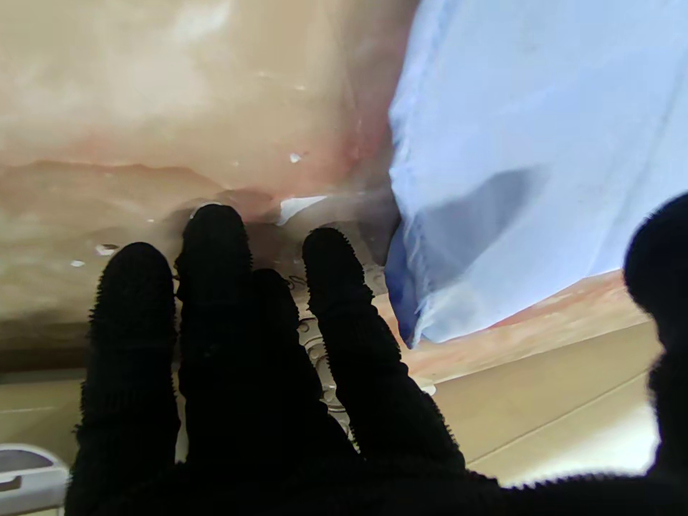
Which would the camera see as farther away: the spot at (x=251, y=143) or the spot at (x=646, y=121)? Reply in plain English. Of the spot at (x=251, y=143) and the spot at (x=646, y=121), the one farther from the camera is the spot at (x=646, y=121).
I'm wondering how far the spot at (x=283, y=91) is from the spot at (x=436, y=27). In inches, please. Reply in plain English. From the spot at (x=436, y=27) to the spot at (x=283, y=91) it is 1.4 inches.
From the camera's point of view, is the spot at (x=249, y=124) more than 6 inches away? Yes or no? no
What's the z-distance of the spot at (x=674, y=44) from the camera (inches)? Reply in plain English. The spot at (x=674, y=44) is at a depth of 4.5 inches.
